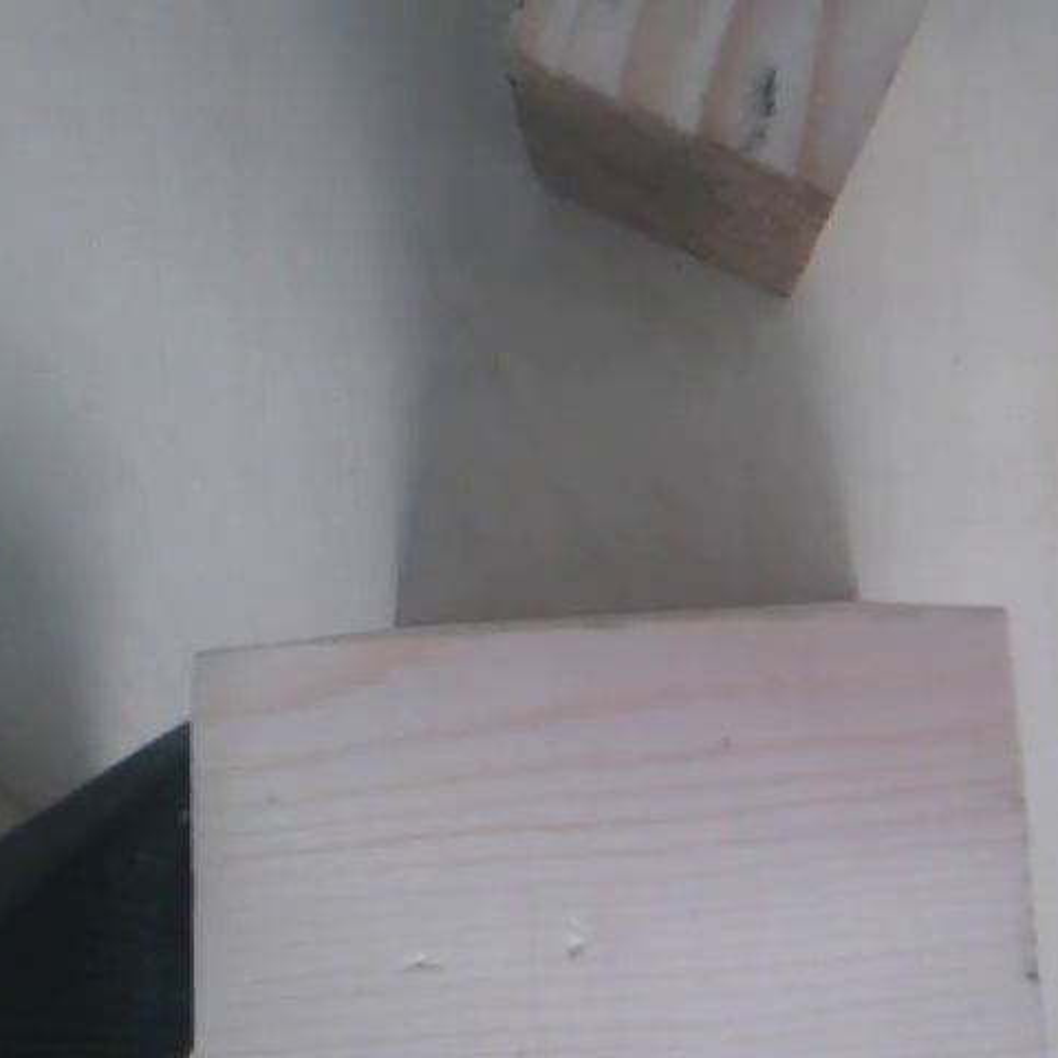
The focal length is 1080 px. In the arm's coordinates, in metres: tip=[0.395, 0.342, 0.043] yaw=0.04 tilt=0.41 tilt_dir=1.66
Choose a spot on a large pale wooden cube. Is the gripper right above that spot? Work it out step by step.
Large pale wooden cube: at (713, 836)
Where the gripper would land: (697, 789)
Offset right in the image ≈ 0.002 m
Offset up in the image ≈ 0.000 m
Image right, in the arm's axes = (cos(yaw), sin(yaw)) = (cos(0.04), sin(0.04)) = (0.999, 0.040)
Image up, in the arm's axes = (-sin(yaw), cos(yaw)) = (-0.040, 0.999)
Move = offset right · image right + offset up · image up = 0.002 · (0.999, 0.040) + 0.000 · (-0.040, 0.999) = (0.002, 0.000) m
Target = tip + move = (0.395, 0.342) + (0.002, 0.000) = (0.397, 0.342) m
Length of the move = √(0.002² + 0.000²) = 0.002 m
Lined up (within 0.02 m)? 0.002 < 0.02, so yes
